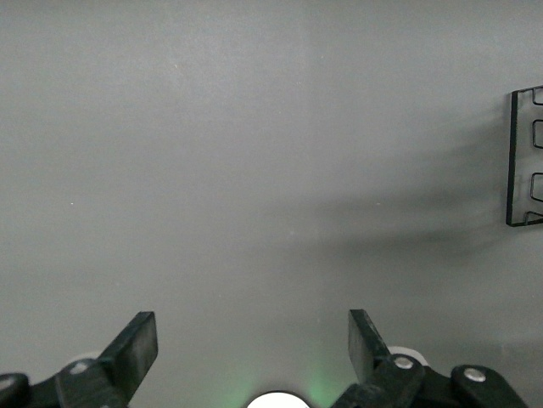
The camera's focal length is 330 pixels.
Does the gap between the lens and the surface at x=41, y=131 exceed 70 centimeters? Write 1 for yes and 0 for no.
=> 0
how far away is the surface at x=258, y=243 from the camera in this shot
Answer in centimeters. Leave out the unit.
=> 58.6
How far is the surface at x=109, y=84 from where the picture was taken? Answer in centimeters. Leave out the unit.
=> 52.1
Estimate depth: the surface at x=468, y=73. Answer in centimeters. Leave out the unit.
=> 50.9
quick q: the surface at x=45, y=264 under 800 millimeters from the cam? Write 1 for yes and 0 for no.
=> 1
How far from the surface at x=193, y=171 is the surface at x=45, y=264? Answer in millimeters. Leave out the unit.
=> 335
